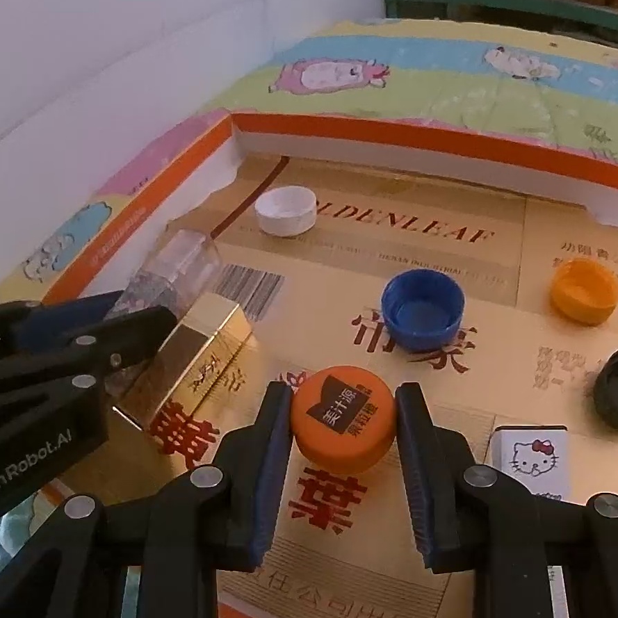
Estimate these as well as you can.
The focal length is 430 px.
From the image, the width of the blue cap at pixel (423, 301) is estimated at 30 mm.
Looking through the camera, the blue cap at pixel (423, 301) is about 163 mm away.
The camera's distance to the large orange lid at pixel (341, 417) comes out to 110 mm.
